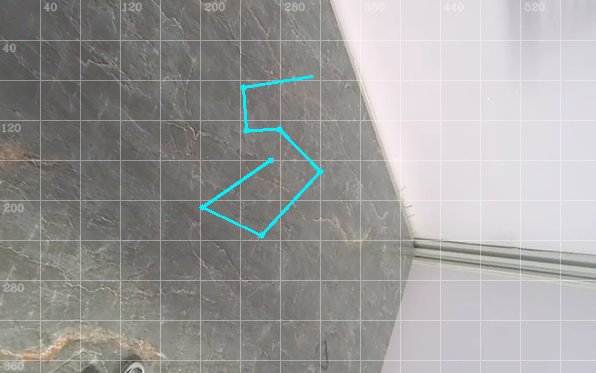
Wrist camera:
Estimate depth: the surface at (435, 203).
84.2 cm
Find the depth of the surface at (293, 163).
49.4 cm
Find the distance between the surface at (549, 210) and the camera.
77.3 cm
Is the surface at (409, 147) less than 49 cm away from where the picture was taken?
no
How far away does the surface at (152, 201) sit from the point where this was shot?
32.1 cm
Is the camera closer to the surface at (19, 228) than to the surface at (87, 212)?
yes
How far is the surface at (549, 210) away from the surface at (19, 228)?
75.9 cm
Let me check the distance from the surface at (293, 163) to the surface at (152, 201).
20.2 cm
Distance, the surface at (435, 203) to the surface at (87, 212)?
67.7 cm
